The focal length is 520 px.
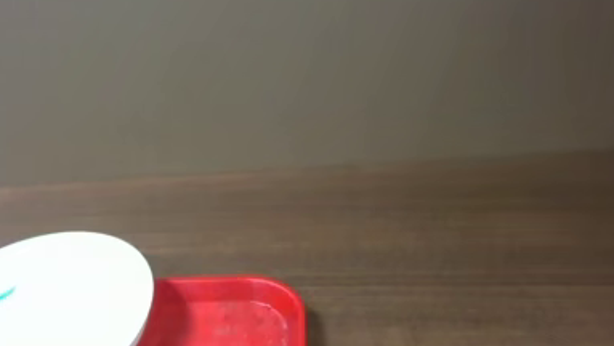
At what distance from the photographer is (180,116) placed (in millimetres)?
594

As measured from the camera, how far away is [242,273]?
439 mm

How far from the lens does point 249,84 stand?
0.580 m

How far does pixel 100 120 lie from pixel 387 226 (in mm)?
353

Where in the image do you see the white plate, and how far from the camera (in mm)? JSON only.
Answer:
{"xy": [24, 306], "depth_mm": 388}

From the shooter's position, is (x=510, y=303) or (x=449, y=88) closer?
(x=510, y=303)

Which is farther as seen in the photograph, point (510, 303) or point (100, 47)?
point (100, 47)

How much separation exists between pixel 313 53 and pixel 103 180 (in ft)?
0.986

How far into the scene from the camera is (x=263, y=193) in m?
0.574

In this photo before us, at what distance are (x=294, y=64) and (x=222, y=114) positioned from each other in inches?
3.94

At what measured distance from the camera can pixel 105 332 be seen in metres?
0.360

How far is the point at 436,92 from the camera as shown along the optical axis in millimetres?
587

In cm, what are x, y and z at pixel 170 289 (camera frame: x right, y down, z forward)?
(-11.0, 9.3, 40.6)

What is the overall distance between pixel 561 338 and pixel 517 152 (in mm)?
306

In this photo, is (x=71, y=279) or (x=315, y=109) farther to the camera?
(x=315, y=109)

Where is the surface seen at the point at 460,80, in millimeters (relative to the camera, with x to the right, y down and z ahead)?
(164, -99, 582)

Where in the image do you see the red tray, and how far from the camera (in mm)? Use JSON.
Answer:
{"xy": [230, 332], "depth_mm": 370}

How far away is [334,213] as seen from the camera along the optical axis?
1.707 ft

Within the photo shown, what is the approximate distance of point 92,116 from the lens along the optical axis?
0.593m
